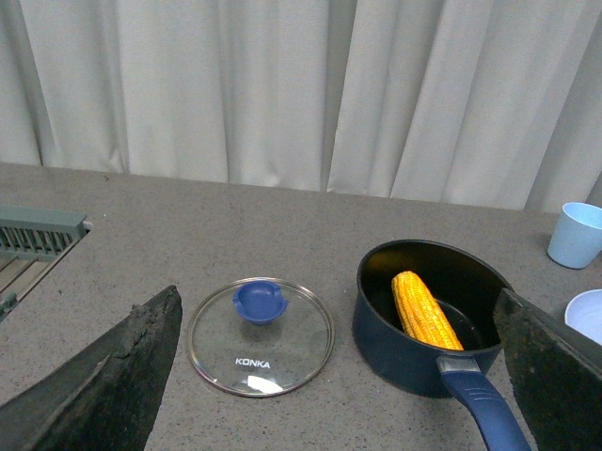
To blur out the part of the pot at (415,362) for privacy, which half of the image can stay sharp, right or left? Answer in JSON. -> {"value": "left"}
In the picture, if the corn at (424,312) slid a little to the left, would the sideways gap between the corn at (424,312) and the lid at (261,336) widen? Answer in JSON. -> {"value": "no"}
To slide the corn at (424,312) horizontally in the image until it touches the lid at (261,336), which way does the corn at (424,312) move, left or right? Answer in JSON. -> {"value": "left"}
